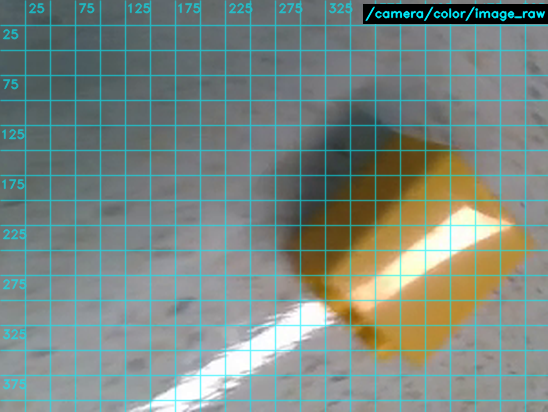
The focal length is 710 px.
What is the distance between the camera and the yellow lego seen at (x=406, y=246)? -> 0.147 metres
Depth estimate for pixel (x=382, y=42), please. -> 0.169 metres
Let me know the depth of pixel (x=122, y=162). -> 0.162 metres
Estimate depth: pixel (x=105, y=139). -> 0.160 metres
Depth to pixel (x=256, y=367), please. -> 0.180 metres
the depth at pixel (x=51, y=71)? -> 0.155 metres
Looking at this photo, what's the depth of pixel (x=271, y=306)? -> 0.177 metres
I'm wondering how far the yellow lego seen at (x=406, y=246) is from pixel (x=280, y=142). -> 0.042 metres
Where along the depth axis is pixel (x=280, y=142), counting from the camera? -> 0.169 metres
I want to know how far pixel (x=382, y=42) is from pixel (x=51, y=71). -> 0.077 metres
